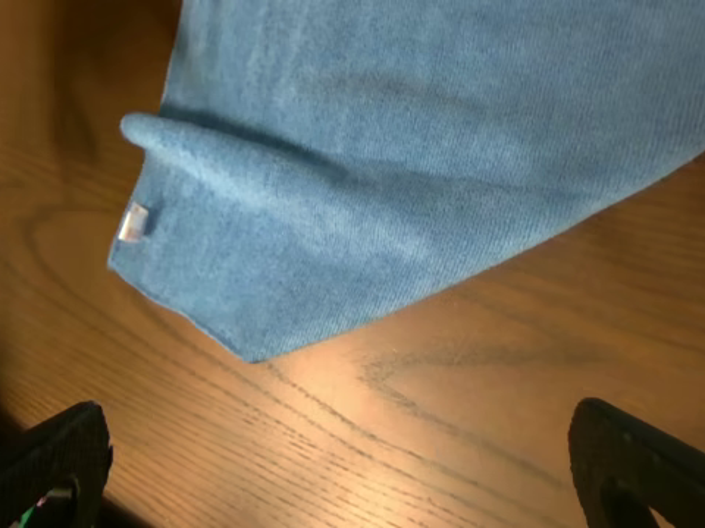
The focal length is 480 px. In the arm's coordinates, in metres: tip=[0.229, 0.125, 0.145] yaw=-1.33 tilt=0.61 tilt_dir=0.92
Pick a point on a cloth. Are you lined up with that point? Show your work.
Cloth: at (384, 140)
Spot straight below the gripper: (457, 341)
Error right in the image ≈ -0.036 m
Error up in the image ≈ 0.104 m
Image right, in the arm's axes = (cos(yaw), sin(yaw)) = (cos(-1.33), sin(-1.33)) = (0.238, -0.971)
Image up, in the arm's axes = (-sin(yaw), cos(yaw)) = (0.971, 0.238)
Move = error right × image right + error up × image up = -0.036 × (0.238, -0.971) + 0.104 × (0.971, 0.238) = (0.092, 0.060) m
Goal = tip + move = (0.229, 0.125) + (0.092, 0.060) = (0.321, 0.185) m
Distance to move = √(0.092² + 0.060²) = 0.110 m
Lined up (within 0.02 m)? 0.110 ≥ 0.02, so no
